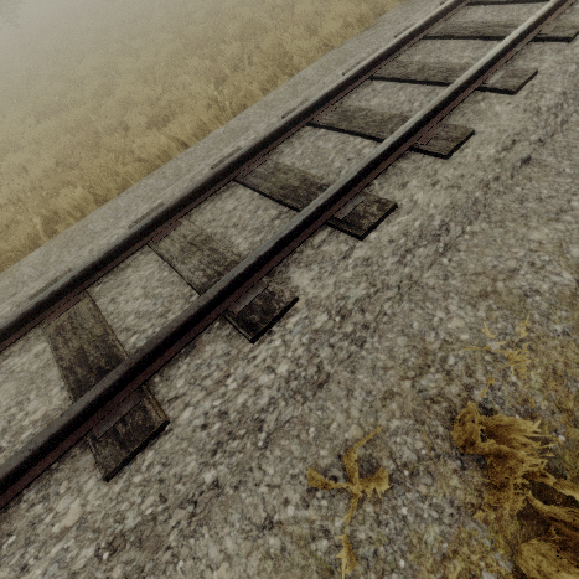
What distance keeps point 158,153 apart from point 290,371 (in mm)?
4764

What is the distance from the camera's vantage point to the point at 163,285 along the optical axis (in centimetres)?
374

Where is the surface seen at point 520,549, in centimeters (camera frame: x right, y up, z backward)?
(119, -132, -216)

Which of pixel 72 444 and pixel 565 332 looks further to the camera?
pixel 72 444

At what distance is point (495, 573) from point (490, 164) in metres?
2.98

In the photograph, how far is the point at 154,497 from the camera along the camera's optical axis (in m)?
2.55

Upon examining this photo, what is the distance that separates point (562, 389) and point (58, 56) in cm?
1860

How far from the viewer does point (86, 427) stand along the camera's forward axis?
2902 mm

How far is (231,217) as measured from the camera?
4099mm

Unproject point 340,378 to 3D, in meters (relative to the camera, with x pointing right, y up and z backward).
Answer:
(0.35, -0.59, -2.76)

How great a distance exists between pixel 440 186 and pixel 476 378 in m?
1.73

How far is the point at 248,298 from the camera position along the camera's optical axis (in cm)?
320

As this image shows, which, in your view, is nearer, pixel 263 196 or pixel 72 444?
pixel 72 444

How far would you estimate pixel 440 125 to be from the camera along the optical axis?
385cm

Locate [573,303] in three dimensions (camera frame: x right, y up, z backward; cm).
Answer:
(188, -8, -261)

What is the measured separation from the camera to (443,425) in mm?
2384

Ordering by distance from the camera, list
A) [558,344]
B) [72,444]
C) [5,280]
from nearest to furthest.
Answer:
[558,344]
[72,444]
[5,280]

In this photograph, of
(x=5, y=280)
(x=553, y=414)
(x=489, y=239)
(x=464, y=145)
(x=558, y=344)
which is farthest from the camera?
(x=5, y=280)

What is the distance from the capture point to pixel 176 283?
3.70 meters

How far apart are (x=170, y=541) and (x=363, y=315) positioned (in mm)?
1811

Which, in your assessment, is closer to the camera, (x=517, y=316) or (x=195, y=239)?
(x=517, y=316)

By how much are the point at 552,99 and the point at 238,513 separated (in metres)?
4.52

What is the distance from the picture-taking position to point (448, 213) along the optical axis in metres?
3.25
